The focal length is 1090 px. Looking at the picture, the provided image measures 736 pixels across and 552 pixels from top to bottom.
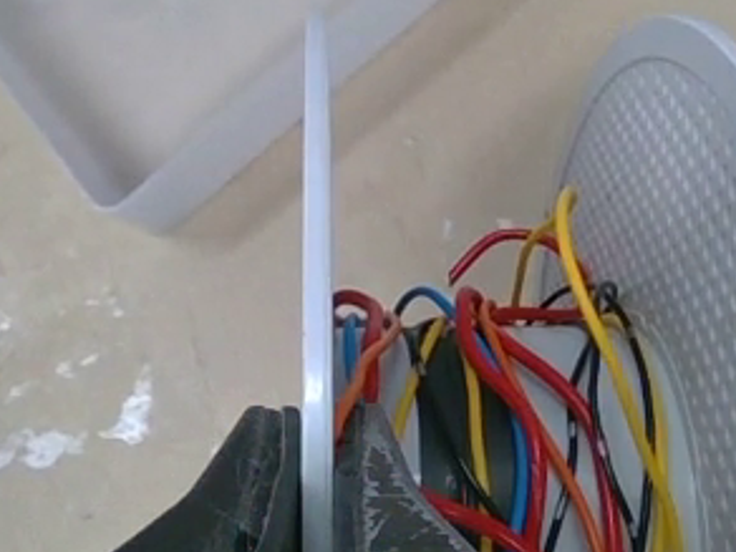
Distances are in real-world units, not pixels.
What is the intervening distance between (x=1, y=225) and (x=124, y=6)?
9.9 centimetres

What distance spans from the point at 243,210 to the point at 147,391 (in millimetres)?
77

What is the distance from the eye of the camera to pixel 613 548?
0.577ft

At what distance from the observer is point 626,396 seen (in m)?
0.190

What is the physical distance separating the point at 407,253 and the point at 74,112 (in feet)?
0.468

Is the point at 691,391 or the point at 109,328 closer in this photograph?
the point at 691,391

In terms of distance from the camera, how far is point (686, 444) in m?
0.176

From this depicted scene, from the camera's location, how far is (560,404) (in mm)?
194

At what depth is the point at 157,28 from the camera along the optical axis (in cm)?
42.5

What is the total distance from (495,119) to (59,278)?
17.8cm

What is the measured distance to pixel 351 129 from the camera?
41.2 centimetres

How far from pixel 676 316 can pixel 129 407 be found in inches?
10.75

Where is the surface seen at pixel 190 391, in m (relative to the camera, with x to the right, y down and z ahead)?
(-0.067, 0.043, 0.409)

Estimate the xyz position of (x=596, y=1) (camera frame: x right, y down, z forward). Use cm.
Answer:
(8.6, -10.4, 40.7)

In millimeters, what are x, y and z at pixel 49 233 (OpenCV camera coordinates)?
(-124, -17, 422)

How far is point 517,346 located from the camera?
0.199m

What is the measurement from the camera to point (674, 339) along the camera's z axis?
0.603 ft

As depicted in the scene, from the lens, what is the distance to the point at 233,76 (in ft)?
1.375

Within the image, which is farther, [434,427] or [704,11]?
[704,11]

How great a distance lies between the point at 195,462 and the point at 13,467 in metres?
0.071
